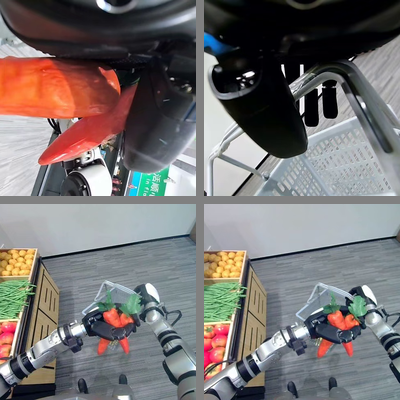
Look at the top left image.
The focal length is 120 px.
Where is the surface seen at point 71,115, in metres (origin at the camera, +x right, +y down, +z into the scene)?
(-0.019, 0.013, 0.093)

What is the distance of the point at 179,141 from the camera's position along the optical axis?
59 millimetres

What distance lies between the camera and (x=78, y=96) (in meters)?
0.088

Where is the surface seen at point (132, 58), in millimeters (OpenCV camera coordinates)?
(19, -21, 65)

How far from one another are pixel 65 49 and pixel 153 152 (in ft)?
0.251

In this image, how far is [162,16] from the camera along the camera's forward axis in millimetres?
41

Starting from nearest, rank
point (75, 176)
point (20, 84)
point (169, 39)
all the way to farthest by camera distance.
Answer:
point (169, 39) → point (20, 84) → point (75, 176)

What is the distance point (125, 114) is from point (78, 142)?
0.052 metres

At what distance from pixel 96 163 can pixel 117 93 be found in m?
0.241

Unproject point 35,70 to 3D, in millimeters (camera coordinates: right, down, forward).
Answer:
(-41, -18, 89)

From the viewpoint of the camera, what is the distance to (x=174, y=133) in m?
0.058

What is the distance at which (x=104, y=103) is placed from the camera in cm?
8.9

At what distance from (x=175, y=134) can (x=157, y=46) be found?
0.043m

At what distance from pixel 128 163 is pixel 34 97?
81mm

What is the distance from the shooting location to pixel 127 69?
0.092 meters

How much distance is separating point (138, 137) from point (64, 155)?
77mm

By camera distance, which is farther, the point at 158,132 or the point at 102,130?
the point at 102,130

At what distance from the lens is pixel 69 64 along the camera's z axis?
0.289 feet

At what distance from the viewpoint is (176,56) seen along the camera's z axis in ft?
0.164

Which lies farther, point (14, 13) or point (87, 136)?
point (87, 136)

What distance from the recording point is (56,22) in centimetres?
5.0

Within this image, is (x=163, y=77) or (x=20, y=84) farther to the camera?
(x=20, y=84)

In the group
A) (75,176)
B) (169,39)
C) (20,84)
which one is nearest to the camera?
(169,39)
